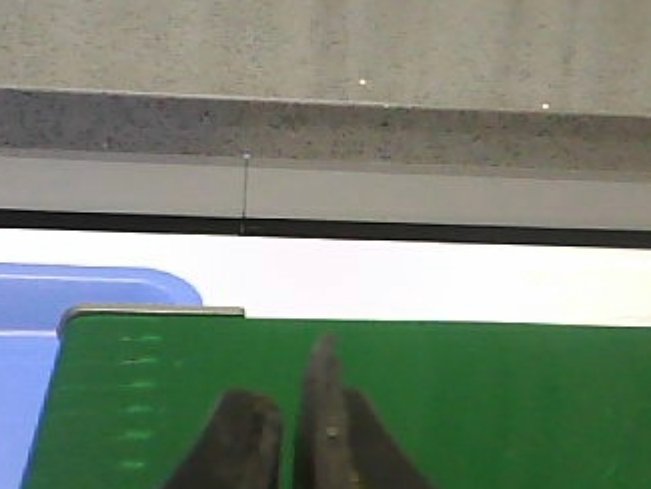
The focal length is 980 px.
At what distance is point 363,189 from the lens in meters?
0.61

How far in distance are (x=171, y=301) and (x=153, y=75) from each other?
0.514 feet

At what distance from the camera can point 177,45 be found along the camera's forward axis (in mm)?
630

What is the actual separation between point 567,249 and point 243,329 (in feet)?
0.94

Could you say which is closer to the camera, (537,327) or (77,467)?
(77,467)

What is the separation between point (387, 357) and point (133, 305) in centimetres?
11.3

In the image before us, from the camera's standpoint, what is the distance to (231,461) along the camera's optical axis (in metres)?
0.09

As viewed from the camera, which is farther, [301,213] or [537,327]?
[301,213]

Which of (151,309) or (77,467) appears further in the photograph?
(151,309)

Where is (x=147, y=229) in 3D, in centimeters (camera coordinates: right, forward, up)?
(-11.3, 62.0, 1.0)

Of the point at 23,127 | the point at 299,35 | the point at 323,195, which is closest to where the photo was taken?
the point at 23,127

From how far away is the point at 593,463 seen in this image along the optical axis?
0.37 meters

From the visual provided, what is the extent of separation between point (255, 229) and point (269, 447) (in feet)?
1.74

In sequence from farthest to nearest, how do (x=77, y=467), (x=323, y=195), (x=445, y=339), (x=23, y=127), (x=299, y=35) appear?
1. (x=299, y=35)
2. (x=323, y=195)
3. (x=23, y=127)
4. (x=445, y=339)
5. (x=77, y=467)

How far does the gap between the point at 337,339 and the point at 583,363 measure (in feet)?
0.34

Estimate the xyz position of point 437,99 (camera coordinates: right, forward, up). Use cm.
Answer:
(6.7, 58.9, 8.6)

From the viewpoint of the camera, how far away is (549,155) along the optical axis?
60.0 centimetres

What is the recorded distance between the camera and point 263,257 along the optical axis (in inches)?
23.78

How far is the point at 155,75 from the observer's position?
1.930 ft

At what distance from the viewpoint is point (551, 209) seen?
625mm

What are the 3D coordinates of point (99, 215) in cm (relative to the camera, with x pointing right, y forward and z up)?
(-14.2, 61.4, 1.8)

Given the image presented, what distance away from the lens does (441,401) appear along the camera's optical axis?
393 millimetres

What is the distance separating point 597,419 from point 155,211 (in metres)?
0.32
